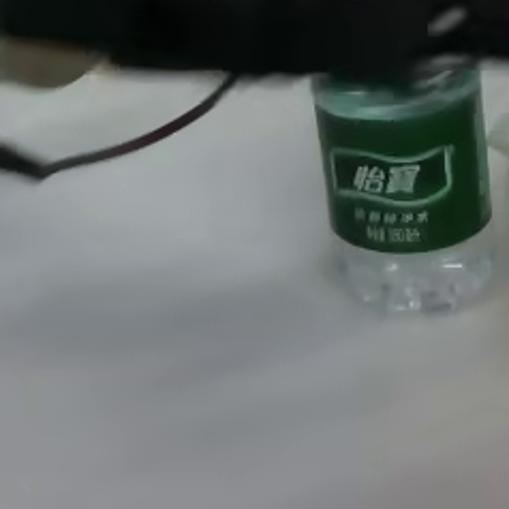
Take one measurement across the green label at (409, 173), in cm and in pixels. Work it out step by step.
Actual size ≈ 5.6 cm
Opposite edges: (328, 184), (487, 164)
Size in the image = √((487 - 328)² + (184 - 164)²) = 160 px
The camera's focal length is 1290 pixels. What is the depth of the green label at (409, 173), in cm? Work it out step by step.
Depth = focal length · actual size / size in the image = 1290 · 5.6 / 160 = 45.1 cm
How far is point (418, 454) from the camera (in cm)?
40.7
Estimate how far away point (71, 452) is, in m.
0.44
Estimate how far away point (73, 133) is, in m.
0.69
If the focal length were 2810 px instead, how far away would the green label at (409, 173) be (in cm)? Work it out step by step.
Depth = focal length · actual size / size in the image = 2810 · 5.6 / 160 = 98.3 cm
